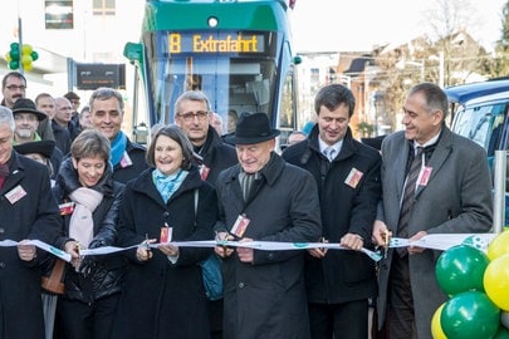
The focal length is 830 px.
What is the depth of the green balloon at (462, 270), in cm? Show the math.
Edge pixels: (435, 266), (487, 266)
True size: about 27.2 cm
Size in the image = 487 - 435 = 52 px
Distance from the camera = focal length * true size / size in the image = 830 * 27.2 / 52 = 434.2 cm
